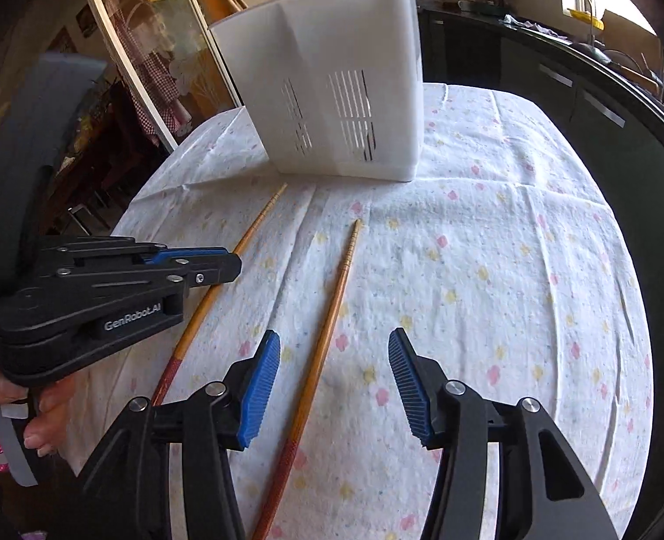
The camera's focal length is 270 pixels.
Prompt: Estimate the distance from the camera to pixel <228, 201>. Use inches.
Response: 9.6

Prompt: How far from the camera would you say pixel <296, 358> is? Use inches.
Response: 5.8

Prompt: Depth to pixel <296, 184>, please. Use inches.
Response: 9.1

Prompt: I want to know how far pixel <511, 93> is from the camera. Use inches.
Response: 23.6

